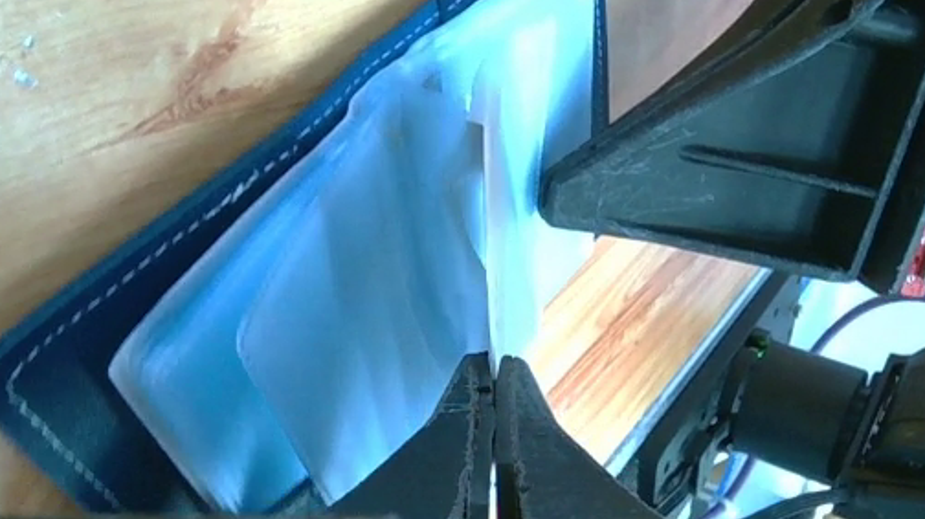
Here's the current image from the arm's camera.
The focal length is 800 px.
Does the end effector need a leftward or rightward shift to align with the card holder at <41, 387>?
left

